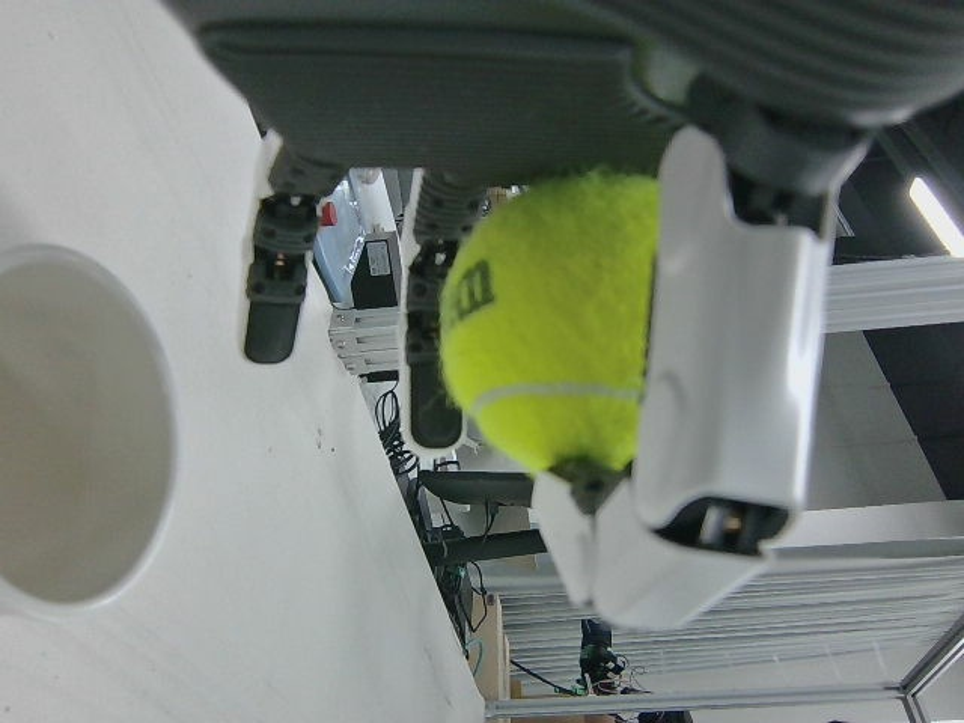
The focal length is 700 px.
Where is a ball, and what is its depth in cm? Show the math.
Pixel: (558, 317)
Opposite edges: (531, 476), (556, 179)
Span in the image = √((556 − 531)² + (476 − 179)²) = 298 px
Physical span ≈ 5.0 cm
Depth = focal length × physical span ÷ span in the image = 700 × 5.0 ÷ 298 = 11.7 cm
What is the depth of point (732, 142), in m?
0.07
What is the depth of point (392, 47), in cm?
8.4
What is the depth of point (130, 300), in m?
0.20
